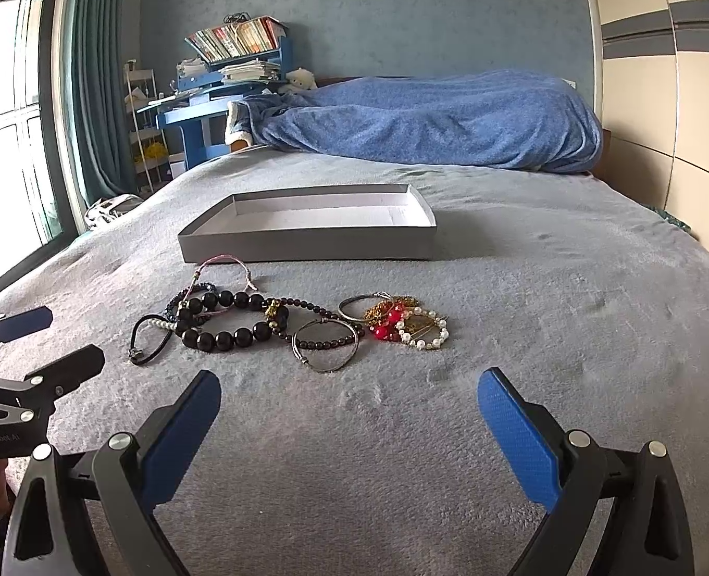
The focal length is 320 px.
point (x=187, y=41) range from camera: 1.35 m
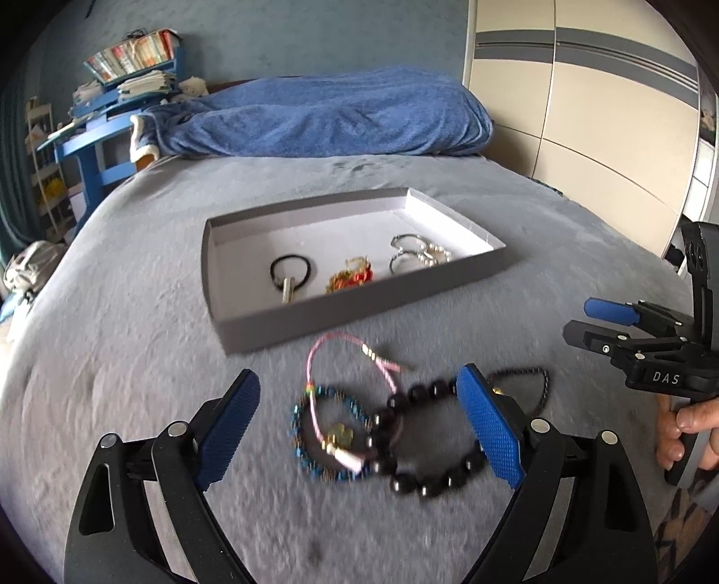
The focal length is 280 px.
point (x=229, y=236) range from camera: 0.31 m
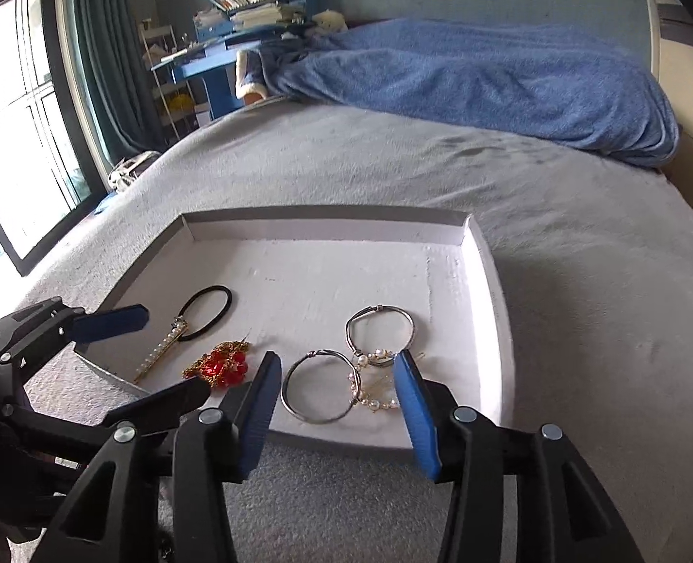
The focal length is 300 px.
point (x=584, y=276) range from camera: 0.22 m
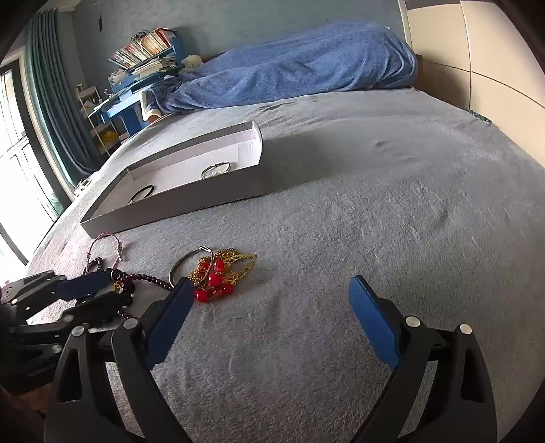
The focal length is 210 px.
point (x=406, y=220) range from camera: 0.16 m
